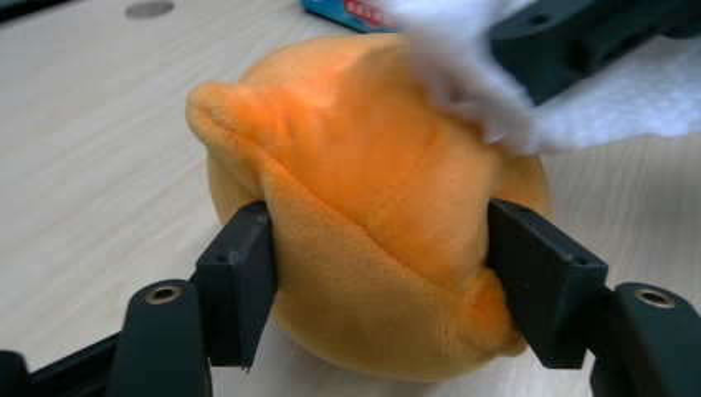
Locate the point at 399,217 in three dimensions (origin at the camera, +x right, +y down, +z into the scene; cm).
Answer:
(1.0, 0.4, 7.7)

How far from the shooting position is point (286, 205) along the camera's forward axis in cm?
8.1

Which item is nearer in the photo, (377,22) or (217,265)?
(217,265)

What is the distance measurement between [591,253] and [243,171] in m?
0.07

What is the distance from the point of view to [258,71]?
0.09 metres

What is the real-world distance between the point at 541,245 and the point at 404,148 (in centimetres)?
3.5

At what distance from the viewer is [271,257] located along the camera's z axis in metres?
0.09

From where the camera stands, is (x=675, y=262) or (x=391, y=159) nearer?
(x=391, y=159)

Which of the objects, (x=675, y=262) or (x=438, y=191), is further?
(x=675, y=262)

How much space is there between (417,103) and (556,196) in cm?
16.5

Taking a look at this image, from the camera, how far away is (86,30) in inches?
13.56

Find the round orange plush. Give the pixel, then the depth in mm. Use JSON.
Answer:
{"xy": [372, 215], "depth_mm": 78}

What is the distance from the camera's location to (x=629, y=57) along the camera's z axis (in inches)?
3.30

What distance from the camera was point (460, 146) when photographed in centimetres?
8.3

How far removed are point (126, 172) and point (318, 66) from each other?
7.29 inches

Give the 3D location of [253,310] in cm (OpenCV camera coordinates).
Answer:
(-2.0, 2.3, 7.3)

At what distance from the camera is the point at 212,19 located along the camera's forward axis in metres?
0.36

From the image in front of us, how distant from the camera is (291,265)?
8.5 cm
